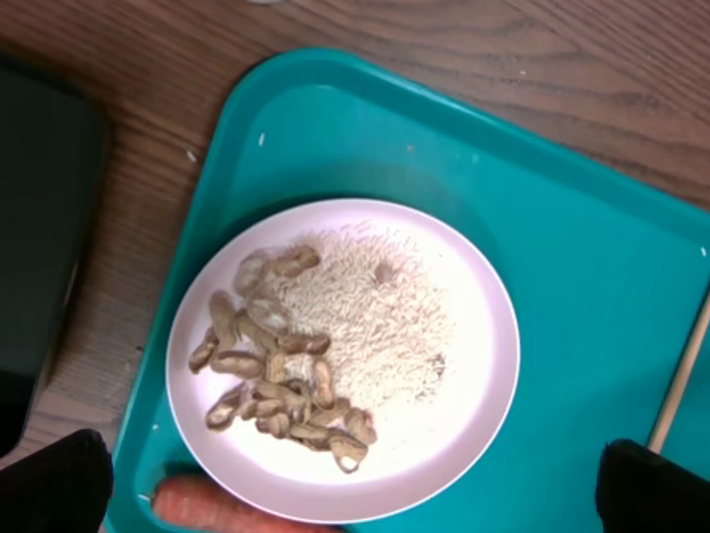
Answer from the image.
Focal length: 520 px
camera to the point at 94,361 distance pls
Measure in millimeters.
about 276 millimeters
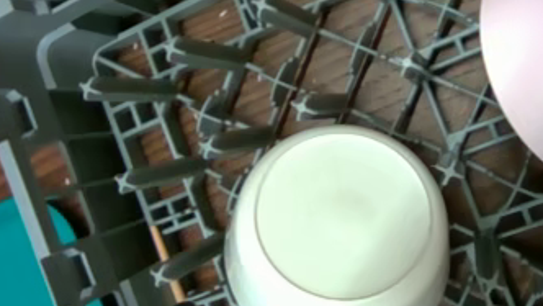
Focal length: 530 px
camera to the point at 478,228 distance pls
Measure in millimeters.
about 297 millimeters
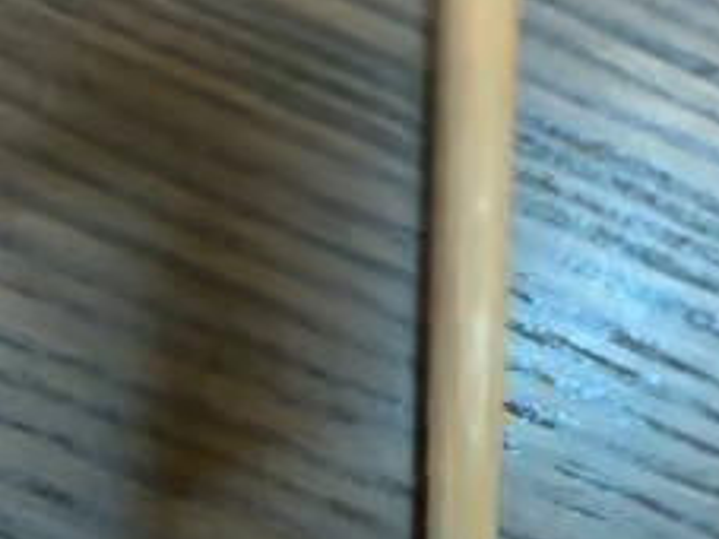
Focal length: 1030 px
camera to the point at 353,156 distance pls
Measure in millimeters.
about 100 millimeters
